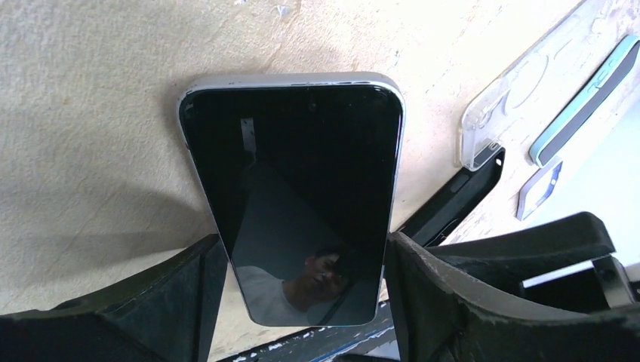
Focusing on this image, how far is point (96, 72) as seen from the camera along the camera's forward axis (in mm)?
86

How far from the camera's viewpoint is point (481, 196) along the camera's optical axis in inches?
12.98

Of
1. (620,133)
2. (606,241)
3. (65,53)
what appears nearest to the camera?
(65,53)

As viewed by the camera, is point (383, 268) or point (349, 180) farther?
point (383, 268)

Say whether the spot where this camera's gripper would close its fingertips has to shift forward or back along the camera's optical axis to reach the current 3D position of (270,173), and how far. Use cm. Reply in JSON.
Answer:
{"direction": "back", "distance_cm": 3.2}

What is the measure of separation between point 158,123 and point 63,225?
47 mm

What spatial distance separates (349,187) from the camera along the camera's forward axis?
120mm

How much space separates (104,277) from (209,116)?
0.083 meters

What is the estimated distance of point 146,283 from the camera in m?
0.085

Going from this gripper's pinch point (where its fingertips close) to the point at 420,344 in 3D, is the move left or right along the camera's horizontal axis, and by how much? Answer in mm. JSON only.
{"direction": "right", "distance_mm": 37}

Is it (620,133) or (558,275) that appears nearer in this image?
(558,275)

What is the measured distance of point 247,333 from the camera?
9.02 inches

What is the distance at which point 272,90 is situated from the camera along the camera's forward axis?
0.322 ft

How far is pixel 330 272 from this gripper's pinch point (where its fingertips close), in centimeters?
2.0

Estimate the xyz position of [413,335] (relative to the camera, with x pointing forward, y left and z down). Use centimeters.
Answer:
(10.7, -2.9, 5.0)

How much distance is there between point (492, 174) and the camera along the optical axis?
31.2 centimetres

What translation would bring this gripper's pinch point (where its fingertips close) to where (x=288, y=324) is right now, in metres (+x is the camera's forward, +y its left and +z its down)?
(0.033, 0.013, 0.054)

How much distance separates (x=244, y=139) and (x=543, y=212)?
797 mm

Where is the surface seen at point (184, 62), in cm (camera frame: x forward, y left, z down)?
(9.8, 4.3, -3.7)

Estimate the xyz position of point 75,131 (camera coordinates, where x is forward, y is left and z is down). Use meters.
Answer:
(0.092, 0.071, -0.015)

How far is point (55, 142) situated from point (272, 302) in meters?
0.116

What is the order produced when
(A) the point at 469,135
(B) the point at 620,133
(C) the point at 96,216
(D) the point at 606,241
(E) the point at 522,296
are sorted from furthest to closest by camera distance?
(B) the point at 620,133, (A) the point at 469,135, (E) the point at 522,296, (D) the point at 606,241, (C) the point at 96,216

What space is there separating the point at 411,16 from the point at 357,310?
14.5 cm

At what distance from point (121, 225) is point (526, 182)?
19.53 inches

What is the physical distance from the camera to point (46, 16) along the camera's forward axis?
7.4 cm

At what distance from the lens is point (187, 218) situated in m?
0.135

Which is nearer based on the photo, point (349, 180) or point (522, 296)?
point (349, 180)
